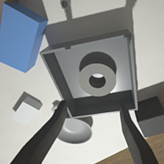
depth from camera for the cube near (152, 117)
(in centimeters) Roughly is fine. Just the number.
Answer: 22
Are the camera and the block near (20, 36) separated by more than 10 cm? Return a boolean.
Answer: true
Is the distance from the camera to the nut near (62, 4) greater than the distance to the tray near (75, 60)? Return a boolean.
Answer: false
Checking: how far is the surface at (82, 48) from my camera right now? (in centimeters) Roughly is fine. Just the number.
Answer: 23
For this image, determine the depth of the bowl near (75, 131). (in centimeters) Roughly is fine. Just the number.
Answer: 35
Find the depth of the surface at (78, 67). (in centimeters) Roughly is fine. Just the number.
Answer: 25
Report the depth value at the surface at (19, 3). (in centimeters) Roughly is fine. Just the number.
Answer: 22
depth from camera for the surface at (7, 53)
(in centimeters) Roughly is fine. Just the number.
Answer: 23
